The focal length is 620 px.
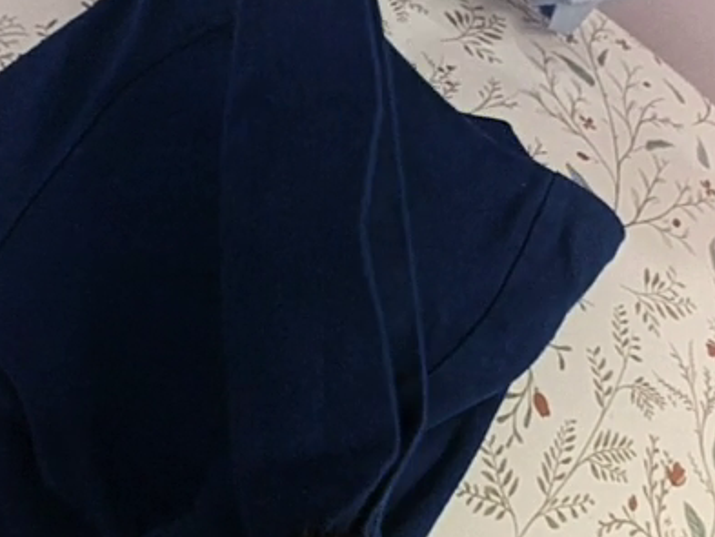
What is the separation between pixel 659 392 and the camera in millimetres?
265

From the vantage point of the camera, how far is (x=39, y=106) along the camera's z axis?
0.711ft

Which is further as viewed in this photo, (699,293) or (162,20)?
(699,293)

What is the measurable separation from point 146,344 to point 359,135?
0.373ft

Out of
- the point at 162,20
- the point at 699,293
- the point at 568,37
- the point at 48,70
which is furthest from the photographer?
the point at 568,37

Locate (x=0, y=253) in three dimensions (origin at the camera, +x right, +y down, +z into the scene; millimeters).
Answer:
(-120, -4, 185)

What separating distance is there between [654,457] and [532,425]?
68 millimetres

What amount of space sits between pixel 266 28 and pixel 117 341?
0.12 metres

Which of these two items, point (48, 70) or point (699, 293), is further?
point (699, 293)

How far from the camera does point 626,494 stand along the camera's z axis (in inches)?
9.15

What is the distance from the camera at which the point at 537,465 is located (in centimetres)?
22.5

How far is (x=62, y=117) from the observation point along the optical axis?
218 mm

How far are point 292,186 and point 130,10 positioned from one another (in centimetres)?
19.4

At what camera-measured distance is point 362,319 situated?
11.3 centimetres

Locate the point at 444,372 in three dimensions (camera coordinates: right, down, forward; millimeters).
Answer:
(31, 37, 216)

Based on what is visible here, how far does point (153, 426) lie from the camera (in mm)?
176

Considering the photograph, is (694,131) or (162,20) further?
(694,131)

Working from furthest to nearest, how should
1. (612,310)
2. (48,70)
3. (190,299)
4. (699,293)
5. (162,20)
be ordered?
(699,293), (612,310), (162,20), (48,70), (190,299)

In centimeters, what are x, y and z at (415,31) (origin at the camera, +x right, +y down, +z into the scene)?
(3.4, -13.4, 33.5)

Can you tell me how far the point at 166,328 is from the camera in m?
0.19

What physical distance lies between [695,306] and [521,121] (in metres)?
0.14

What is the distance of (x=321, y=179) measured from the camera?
11.3cm

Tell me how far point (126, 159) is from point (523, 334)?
167 millimetres
